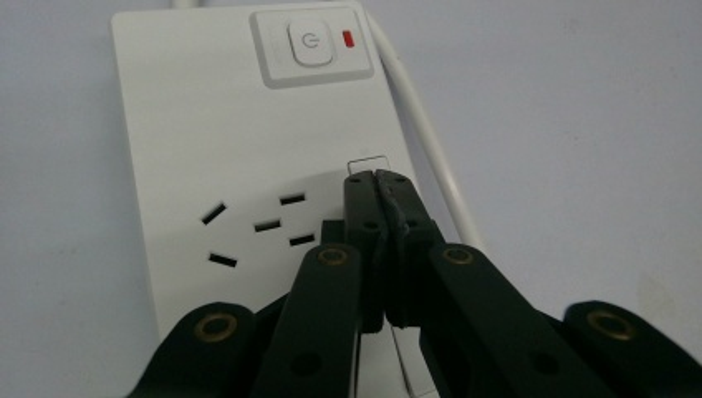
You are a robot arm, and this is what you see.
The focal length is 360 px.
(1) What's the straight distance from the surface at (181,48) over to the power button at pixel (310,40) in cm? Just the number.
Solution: 4.2
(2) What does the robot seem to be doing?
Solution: It seems to be reaching toward the sockets on a white power strip, perhaps to plug in or pull out something.
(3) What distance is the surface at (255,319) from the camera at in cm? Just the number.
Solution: 6.4
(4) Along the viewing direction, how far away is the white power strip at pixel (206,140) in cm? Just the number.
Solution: 10.9
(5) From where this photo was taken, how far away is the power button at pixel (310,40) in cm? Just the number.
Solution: 12.2
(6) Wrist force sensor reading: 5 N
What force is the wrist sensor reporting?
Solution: The wrist force sensor reports 5 N.
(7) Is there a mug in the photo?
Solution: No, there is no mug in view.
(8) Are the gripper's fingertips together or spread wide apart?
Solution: close together
